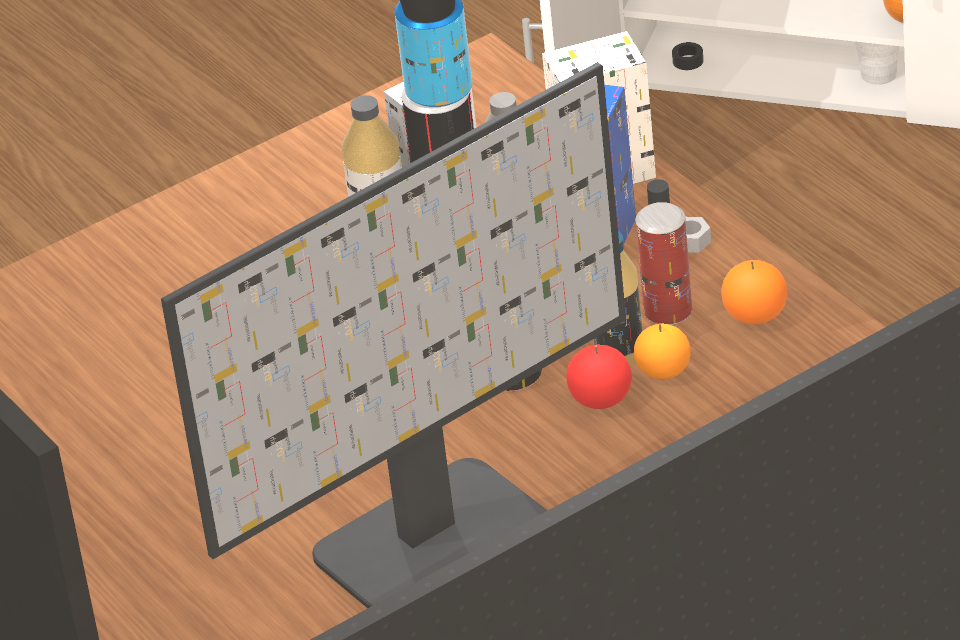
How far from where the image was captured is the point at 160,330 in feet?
14.570

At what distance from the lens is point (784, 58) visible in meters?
6.205

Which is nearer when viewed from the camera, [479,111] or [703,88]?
[479,111]

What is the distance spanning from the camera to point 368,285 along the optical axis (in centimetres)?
387.2

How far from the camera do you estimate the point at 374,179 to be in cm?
445.0

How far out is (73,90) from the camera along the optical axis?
6.339 meters

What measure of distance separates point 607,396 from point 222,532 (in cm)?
52.0

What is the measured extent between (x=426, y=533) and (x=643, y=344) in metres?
0.336

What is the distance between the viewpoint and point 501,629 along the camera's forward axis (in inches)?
151.74

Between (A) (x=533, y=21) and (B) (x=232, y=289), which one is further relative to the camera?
(A) (x=533, y=21)

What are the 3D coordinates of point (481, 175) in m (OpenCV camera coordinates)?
(0.001, -0.140, 3.900)

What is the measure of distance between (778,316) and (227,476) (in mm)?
762

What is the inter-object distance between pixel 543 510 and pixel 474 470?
100mm

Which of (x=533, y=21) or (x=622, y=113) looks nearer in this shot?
(x=622, y=113)

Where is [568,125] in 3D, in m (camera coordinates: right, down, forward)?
(0.087, -0.190, 3.946)

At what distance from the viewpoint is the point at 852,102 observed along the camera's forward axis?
610.0cm

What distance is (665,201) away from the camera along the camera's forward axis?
451.3cm
